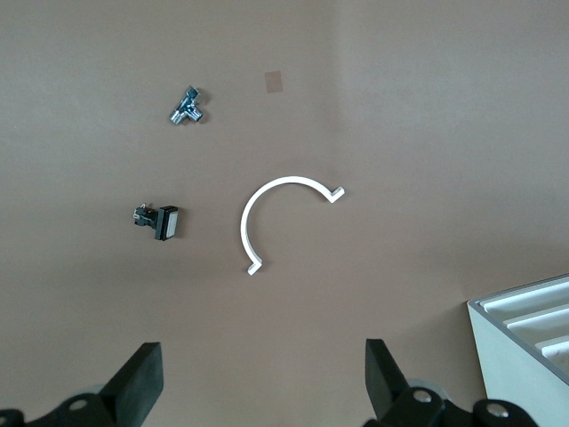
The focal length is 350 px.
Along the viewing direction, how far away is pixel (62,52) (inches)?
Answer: About 19.6 in.
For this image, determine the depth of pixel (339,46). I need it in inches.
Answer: About 19.8 in.
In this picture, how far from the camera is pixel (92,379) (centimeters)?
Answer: About 60.1 cm.
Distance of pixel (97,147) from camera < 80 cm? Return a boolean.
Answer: True
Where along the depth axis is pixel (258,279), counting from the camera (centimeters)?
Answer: About 57.1 cm.
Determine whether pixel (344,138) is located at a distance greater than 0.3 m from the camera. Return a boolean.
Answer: True
